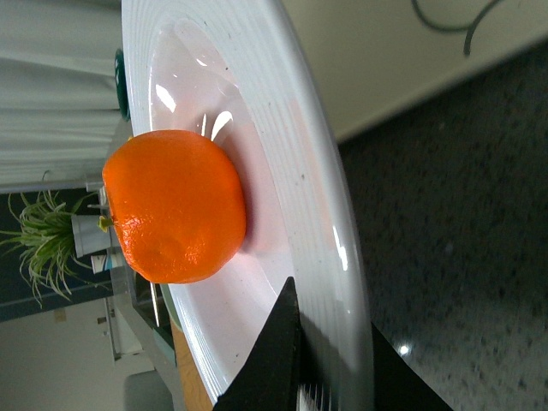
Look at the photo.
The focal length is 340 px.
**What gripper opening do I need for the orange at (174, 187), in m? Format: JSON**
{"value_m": 0.054}

